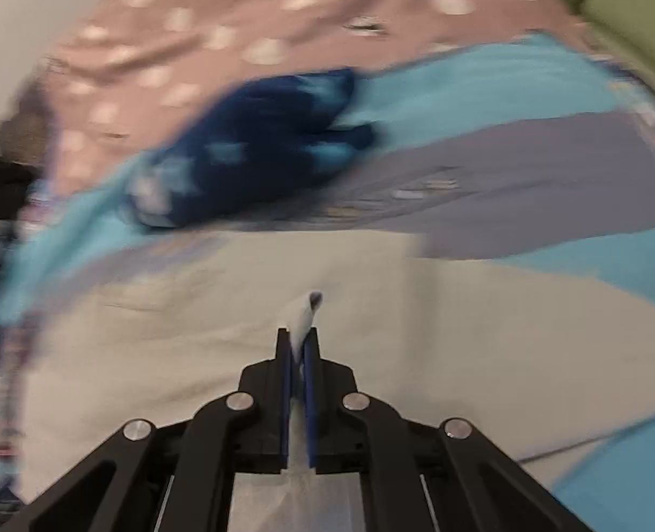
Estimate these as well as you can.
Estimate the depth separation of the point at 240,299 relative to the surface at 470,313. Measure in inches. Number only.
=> 2.4
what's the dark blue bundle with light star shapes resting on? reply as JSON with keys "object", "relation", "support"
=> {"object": "dark blue star-patterned bundle", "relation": "on", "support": "multicolored fabric"}
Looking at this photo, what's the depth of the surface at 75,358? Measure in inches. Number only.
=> 10.5
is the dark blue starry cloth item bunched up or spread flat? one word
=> bunched
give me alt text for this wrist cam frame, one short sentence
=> A black two-finger gripper pinches pale fabric above a spread of colorful cloth.
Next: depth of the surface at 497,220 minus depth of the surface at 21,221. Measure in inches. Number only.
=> -20.3
